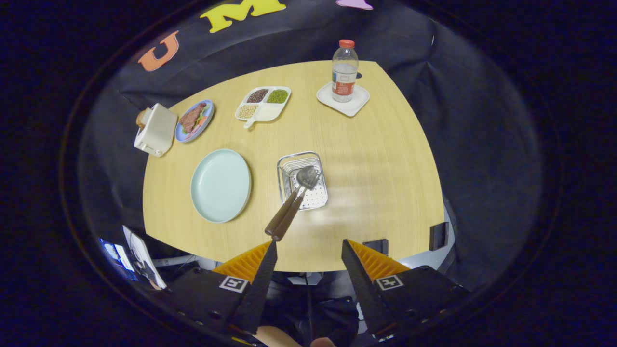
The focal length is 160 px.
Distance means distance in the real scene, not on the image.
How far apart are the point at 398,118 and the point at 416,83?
66.2cm

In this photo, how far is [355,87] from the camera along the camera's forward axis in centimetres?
39.5

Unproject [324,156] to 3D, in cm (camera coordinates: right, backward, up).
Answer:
(2.6, -35.6, 5.4)

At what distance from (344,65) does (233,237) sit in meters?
0.536

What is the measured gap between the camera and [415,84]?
624mm

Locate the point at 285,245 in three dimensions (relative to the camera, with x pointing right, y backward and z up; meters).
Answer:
(-0.061, -0.309, -0.174)

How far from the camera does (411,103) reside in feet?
2.516

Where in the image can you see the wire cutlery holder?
(285,166)

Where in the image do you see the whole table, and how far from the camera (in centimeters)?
(376,159), 34.2 centimeters

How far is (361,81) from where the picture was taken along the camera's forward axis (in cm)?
41.6

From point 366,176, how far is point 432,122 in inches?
30.44

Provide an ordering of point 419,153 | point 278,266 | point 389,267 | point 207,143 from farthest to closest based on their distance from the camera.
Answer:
1. point 207,143
2. point 419,153
3. point 278,266
4. point 389,267

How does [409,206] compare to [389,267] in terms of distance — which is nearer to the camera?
[389,267]

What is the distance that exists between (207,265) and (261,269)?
166.8 cm

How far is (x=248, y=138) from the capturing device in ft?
1.302

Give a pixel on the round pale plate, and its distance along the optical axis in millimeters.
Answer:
(221, 185), 360 millimeters

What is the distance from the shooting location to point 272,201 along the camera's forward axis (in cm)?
34.2

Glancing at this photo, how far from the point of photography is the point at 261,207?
13.37 inches

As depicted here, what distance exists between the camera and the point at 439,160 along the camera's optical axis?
674mm
